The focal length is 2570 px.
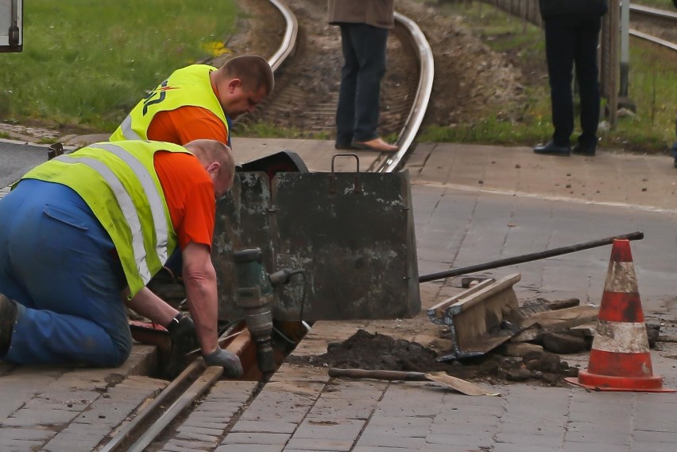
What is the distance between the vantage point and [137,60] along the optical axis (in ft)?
99.6

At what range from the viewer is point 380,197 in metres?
12.8

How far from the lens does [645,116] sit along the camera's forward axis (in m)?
26.5

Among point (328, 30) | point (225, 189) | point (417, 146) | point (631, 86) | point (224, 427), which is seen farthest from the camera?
point (328, 30)

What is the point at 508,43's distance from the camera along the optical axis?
3553cm

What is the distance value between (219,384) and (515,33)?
89.6ft

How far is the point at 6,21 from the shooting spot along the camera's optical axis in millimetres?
13297

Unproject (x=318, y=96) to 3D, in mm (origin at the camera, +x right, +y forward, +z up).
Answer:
(-226, 28703, 1440)

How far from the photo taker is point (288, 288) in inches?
516

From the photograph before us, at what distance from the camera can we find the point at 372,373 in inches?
426

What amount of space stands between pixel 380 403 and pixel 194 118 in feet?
9.42

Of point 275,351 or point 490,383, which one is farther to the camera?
point 275,351

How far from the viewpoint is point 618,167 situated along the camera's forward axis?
22.3m

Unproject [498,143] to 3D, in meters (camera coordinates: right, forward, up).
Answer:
(1.52, 24.41, 0.78)

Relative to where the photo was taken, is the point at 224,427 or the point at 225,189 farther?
the point at 225,189

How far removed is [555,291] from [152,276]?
4.06 m

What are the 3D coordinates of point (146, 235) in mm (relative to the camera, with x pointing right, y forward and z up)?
(-816, 10945, -39)

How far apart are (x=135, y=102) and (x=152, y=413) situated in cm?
1662

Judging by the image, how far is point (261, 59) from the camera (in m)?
13.0

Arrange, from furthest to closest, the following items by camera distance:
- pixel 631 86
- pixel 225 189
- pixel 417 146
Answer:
pixel 631 86 → pixel 417 146 → pixel 225 189

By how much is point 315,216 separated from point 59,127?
35.2 feet

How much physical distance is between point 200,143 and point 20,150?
9.68 metres

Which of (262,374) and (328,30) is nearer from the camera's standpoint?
(262,374)
